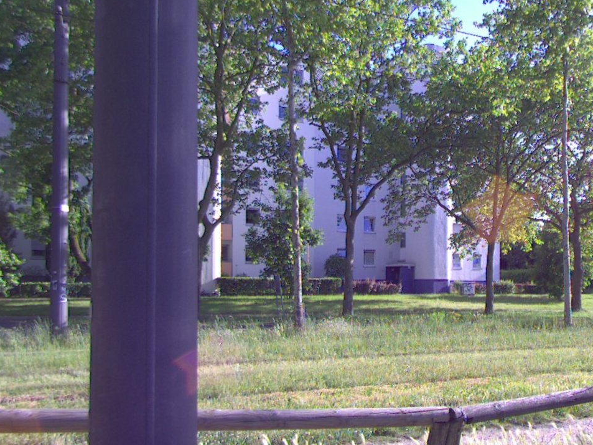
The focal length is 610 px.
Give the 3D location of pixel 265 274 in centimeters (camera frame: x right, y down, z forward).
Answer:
(-205, 352, 4285)

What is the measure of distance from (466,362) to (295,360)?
2.86 metres

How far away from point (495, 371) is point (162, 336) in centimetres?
777

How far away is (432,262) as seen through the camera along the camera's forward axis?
1991 inches

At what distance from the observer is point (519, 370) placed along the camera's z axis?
339 inches

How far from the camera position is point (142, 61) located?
195 centimetres

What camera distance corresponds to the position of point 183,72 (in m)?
2.06

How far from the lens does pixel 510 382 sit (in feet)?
24.8

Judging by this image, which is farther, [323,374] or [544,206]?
[544,206]

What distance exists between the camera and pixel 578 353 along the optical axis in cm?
1019

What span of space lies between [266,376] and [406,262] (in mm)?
44246

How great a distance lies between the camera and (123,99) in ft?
6.31

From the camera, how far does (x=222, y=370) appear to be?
26.8 ft

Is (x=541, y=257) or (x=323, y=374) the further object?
(x=541, y=257)

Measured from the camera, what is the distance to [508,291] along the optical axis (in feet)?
150

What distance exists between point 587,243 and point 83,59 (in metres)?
41.8

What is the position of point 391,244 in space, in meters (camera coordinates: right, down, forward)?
(8.46, 1.92, 53.78)

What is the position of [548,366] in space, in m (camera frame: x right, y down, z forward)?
(3.91, 2.15, 8.96)

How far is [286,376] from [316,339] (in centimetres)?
389

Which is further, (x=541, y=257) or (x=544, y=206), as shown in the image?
(x=541, y=257)

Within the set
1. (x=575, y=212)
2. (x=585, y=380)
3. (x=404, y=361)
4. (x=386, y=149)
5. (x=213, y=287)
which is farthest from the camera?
(x=213, y=287)

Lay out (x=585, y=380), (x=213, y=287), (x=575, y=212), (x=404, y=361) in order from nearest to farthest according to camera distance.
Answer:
(x=585, y=380) → (x=404, y=361) → (x=575, y=212) → (x=213, y=287)

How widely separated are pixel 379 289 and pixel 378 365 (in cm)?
3845
